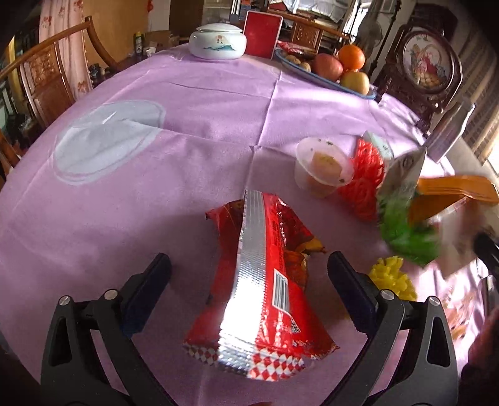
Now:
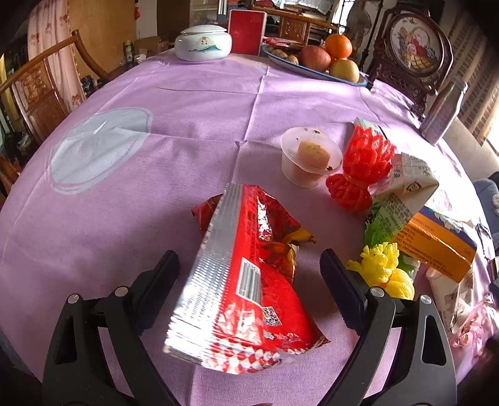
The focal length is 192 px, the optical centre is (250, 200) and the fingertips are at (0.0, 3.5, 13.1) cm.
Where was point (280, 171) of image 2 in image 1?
[293, 180]
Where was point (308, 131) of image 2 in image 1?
[322, 141]
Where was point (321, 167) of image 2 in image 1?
[334, 179]
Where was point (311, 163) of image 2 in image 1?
[325, 174]
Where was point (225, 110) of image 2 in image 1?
[239, 112]
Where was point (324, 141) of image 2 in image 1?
[336, 154]
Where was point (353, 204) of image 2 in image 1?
[365, 216]
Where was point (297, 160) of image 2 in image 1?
[312, 170]
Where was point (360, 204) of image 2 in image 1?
[372, 217]
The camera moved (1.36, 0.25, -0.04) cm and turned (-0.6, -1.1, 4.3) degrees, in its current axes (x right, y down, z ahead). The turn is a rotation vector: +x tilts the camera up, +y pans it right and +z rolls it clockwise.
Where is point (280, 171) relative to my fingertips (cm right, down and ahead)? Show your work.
Same point in image 1: (293, 180)
Lens distortion: small
Corrected for the turn = (293, 180) rotated by (0.6, 1.1, -4.3) degrees = (295, 175)
Shift in x = 295 - 280 = 15 px
Pixels from centre = 295 - 250 = 45 px
Depth = (focal length · move right - pixels from centre · move ahead) / shift = (192 · 1.36 - 45 · (-0.04)) / 15 = (261.12 - (-1.8)) / 15 = 262.92 / 15 = 17.5 cm
Right of the camera = (x - centre x) · depth / focal length = (280 - 250) · 17.5 / 192 = 2.7 cm
Down from the camera = (y - centre y) · depth / focal length = (171 - 200) · 17.5 / 192 = -2.6 cm
Offset = (right, down, depth) - fingertips = (2.7, -2.6, 17.5) - (0.0, 3.5, 13.1) = (2.7, -6.1, 4.4) cm
Between the fingers? no
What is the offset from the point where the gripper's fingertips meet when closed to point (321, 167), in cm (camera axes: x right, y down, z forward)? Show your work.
Same point in image 1: (334, 179)
Lens distortion: too large to triangulate
Estimated depth ≈ 14.4 cm
Right of the camera ≈ 5.7 cm
Down from the camera ≈ -2.6 cm
Offset = (right, down, depth) - fingertips = (5.7, -2.6, 14.4) - (0.0, 3.5, 13.1) = (5.7, -6.1, 1.3) cm
Between the fingers? no
